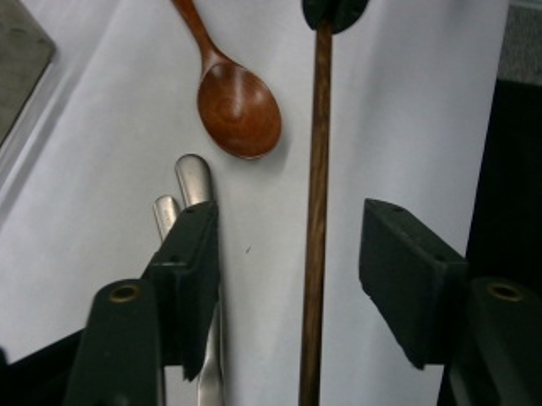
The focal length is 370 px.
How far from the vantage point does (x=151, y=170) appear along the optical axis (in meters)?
0.204

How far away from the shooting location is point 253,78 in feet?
0.664

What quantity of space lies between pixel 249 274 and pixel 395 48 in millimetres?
159

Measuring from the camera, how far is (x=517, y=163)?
25.1 centimetres

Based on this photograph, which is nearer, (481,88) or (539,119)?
(481,88)

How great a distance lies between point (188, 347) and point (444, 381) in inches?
5.66

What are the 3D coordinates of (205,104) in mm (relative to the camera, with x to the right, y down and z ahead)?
(-35, -53, 197)

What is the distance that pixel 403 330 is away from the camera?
80mm

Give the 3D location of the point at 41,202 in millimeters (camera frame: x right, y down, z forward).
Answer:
(-128, 0, 200)

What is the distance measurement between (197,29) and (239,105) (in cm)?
6.6

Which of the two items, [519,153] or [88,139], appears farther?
[519,153]

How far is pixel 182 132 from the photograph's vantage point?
210 mm

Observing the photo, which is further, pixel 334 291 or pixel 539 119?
pixel 539 119

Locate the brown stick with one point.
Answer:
(315, 210)

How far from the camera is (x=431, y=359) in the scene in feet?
0.244

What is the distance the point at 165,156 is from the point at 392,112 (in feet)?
0.429

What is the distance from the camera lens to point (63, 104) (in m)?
0.218

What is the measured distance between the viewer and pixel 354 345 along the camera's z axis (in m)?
0.175
